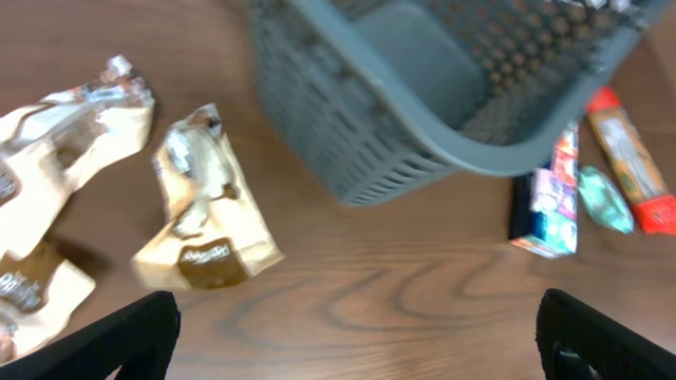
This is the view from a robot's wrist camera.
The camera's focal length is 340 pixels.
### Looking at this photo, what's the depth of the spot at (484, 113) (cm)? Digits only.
49.0

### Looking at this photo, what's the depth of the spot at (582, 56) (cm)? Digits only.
30.9

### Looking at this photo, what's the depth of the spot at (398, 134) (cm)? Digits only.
24.0

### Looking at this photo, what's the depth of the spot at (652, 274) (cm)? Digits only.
58.9

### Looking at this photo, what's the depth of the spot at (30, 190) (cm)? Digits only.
33.2

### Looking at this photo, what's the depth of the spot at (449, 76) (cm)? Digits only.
56.2

